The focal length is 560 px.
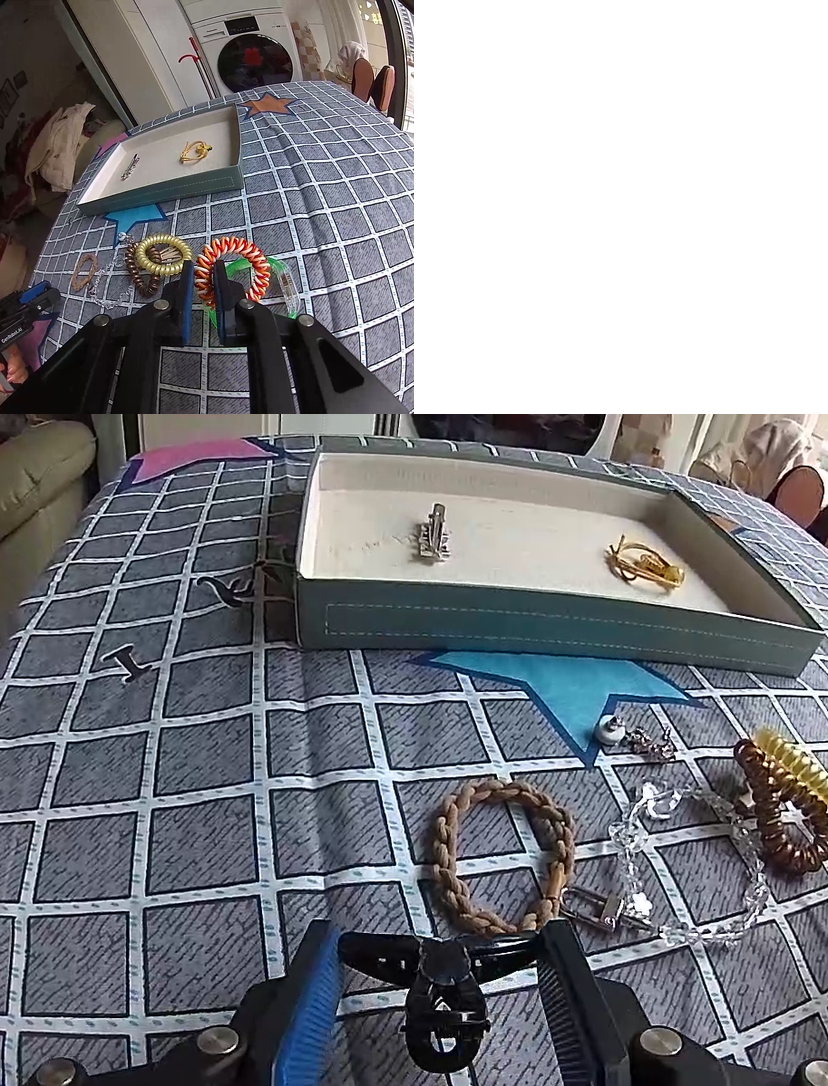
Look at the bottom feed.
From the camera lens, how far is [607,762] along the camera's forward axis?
0.700 feet

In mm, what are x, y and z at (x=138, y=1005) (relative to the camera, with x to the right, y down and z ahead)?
(-79, 70, 132)

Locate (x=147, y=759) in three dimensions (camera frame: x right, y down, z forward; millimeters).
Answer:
(-100, 2, 194)

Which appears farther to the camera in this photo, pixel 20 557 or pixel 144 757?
pixel 20 557

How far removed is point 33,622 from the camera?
24.9cm

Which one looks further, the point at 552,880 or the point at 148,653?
the point at 148,653

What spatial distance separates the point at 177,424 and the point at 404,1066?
45.99 inches

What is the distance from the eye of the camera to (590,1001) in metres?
0.080

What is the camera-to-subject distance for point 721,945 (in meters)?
0.158

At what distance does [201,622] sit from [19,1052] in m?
0.202

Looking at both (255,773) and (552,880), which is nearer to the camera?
(552,880)

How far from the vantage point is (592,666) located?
257 mm

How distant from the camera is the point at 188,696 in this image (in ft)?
0.713

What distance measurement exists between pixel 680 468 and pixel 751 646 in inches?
60.48

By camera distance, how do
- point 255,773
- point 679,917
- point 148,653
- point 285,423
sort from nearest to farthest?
point 679,917, point 255,773, point 148,653, point 285,423

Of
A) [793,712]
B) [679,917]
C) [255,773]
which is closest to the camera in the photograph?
[679,917]

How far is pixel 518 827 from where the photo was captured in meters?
0.187

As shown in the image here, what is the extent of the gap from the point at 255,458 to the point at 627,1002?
503 mm

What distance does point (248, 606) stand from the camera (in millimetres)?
261

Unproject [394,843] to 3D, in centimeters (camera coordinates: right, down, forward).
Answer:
(-0.6, 3.0, 17.6)

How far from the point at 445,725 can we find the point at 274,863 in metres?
0.086

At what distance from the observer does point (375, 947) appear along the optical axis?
0.113 metres

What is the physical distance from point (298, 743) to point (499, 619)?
0.104m
